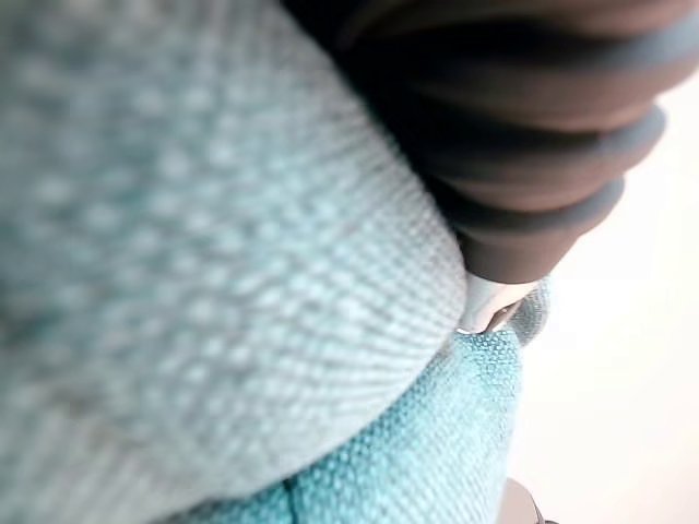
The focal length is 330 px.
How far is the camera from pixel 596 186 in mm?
60

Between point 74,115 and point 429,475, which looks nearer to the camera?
point 74,115

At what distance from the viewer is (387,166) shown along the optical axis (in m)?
0.064

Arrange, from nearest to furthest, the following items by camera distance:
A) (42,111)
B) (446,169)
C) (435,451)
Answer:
(42,111)
(446,169)
(435,451)

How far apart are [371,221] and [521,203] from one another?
2.8 cm

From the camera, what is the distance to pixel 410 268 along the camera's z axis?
0.070 m

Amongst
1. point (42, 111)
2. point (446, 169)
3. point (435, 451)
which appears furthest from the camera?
point (435, 451)

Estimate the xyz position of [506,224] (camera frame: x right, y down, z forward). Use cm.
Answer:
(2.9, -0.9, 6.5)

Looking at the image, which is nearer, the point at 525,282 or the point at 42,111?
the point at 42,111

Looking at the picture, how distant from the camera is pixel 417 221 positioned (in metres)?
0.070

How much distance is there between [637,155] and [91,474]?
9.9 centimetres

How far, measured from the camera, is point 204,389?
51mm

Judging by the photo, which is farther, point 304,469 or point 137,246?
point 304,469

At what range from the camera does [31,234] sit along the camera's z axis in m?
0.039

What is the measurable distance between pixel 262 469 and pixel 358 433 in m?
0.023

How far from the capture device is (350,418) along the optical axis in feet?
0.226

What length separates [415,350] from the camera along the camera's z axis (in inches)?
3.03

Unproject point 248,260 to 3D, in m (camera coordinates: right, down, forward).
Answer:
(-0.016, -0.002, 0.049)

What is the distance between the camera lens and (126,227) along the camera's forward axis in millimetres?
42

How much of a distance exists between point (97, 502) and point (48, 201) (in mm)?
43

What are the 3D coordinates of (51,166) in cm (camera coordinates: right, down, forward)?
(-3.6, -1.2, 3.9)

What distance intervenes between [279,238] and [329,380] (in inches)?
1.11
